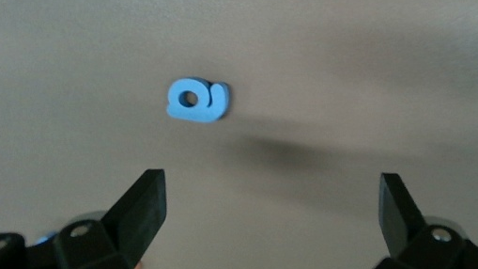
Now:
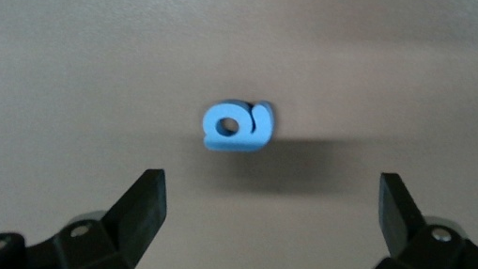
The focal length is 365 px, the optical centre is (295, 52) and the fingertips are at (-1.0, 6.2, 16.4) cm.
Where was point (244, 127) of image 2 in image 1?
[203, 101]
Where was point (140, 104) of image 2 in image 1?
[118, 71]
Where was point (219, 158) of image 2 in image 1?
[178, 125]
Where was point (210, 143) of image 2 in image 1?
[172, 111]
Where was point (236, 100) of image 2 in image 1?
[199, 77]
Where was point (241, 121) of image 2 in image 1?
[201, 96]
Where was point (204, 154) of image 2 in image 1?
[166, 120]
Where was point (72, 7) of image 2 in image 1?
out of view
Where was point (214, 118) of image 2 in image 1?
[178, 91]
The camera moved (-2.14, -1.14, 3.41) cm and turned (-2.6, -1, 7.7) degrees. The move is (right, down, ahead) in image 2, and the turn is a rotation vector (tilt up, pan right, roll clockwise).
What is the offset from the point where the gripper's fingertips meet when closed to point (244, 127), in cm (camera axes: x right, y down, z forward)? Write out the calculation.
In image 1: (203, 101)
Lens distortion: small
Without the rotation = (203, 101) rotated by (2.6, 1, -7.7) degrees = (216, 95)
Shift in y = 95 - 127 = -32 px
Pixels from centre = 95 - 52 = 43 px
Depth = (focal length * move down - pixels from centre * move ahead) / shift = (365 * (-1.14) - 43 * 3.41) / (-32) = (-416.1 - 146.63) / (-32) = -562.73 / (-32) = 17.6 cm
Right of the camera = (x - centre x) * depth / focal length = (244 - 295) * 17.6 / 365 = -2.5 cm
Down from the camera = (y - centre y) * depth / focal length = (127 - 52) * 17.6 / 365 = 3.6 cm
Offset = (right, down, depth) - fingertips = (-2.5, 3.6, 17.6) - (-1.0, 6.2, 16.4) = (-1.5, -2.6, 1.2) cm
Between the fingers? no
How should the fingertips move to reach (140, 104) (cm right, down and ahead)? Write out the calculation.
In image 1: (118, 71)
Lens distortion: small
Without the rotation = (118, 71) rotated by (2.6, 1, -7.7) degrees = (129, 77)
Shift in y = 77 - 104 = -27 px
Pixels from centre = 77 - 52 = 25 px
Depth = (focal length * move down - pixels from centre * move ahead) / shift = (365 * (-1.14) - 25 * 3.41) / (-27) = (-416.1 - 85.25) / (-27) = -501.35 / (-27) = 18.6 cm
Right of the camera = (x - centre x) * depth / focal length = (140 - 295) * 18.6 / 365 = -7.9 cm
Down from the camera = (y - centre y) * depth / focal length = (104 - 52) * 18.6 / 365 = 2.6 cm
Offset = (right, down, depth) - fingertips = (-7.9, 2.6, 18.6) - (-1.0, 6.2, 16.4) = (-6.9, -3.6, 2.2) cm
Between the fingers? no
